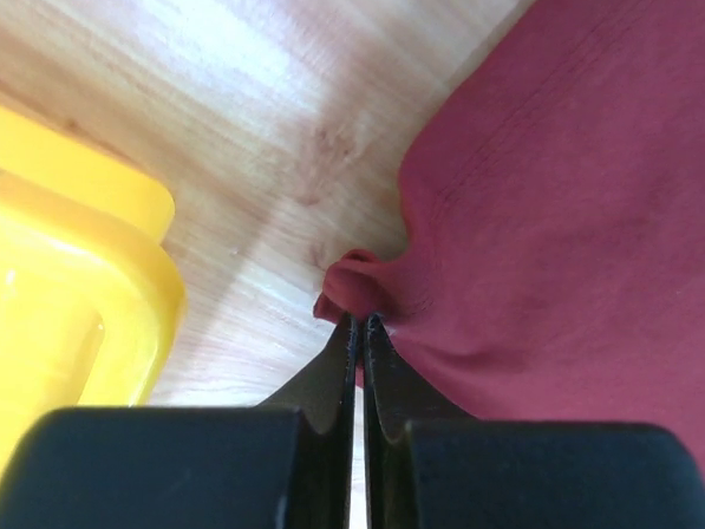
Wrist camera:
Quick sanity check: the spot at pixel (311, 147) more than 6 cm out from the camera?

yes

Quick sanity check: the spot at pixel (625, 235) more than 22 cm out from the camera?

no

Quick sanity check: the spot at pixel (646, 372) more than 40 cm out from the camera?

no

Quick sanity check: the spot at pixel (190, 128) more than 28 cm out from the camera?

no

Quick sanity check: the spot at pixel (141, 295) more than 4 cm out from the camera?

yes

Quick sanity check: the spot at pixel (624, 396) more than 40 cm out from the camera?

no

